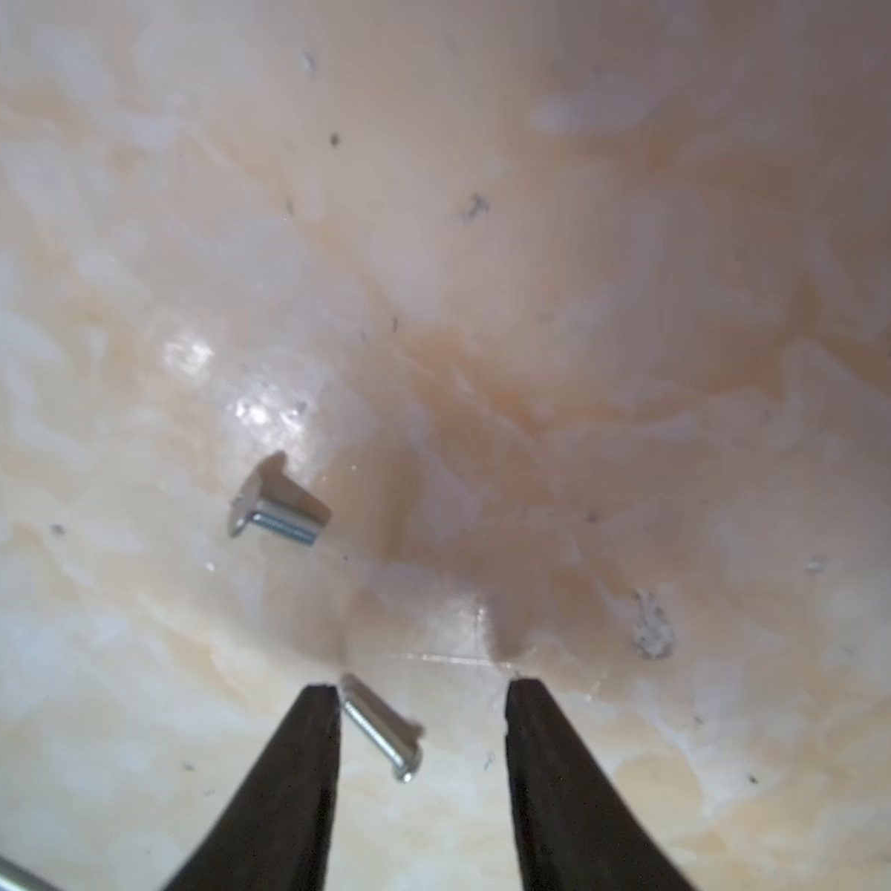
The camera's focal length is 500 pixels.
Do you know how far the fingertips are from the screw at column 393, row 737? 21 mm.
